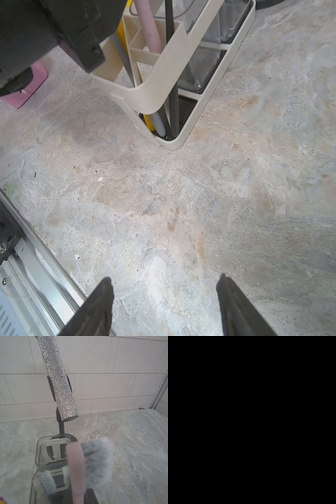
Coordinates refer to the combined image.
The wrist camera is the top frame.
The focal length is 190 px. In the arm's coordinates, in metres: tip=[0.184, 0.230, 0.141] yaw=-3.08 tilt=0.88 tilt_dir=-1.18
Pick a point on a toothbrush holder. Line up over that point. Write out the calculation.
Toothbrush holder: pixel (158, 90)
Going straight down, the gripper lands at: (209, 268)
Error right in the picture: about -0.020 m
Error up in the picture: about 0.150 m
Picture right, in the arm's axes = (cos(yaw), sin(yaw)) = (cos(-3.08), sin(-3.08)) = (-0.998, -0.062)
Picture up, in the arm's axes = (-sin(yaw), cos(yaw)) = (0.062, -0.998)
Move = error right * picture right + error up * picture up = -0.020 * (-0.998, -0.062) + 0.150 * (0.062, -0.998) = (0.029, -0.148) m
New position = tip + move = (0.184, 0.230) + (0.029, -0.148) = (0.213, 0.082) m
Distance to move = sqrt(0.029^2 + (-0.148)^2) = 0.151 m
Lined up before the move (within 0.02 m)? 0.151 >= 0.02, so no
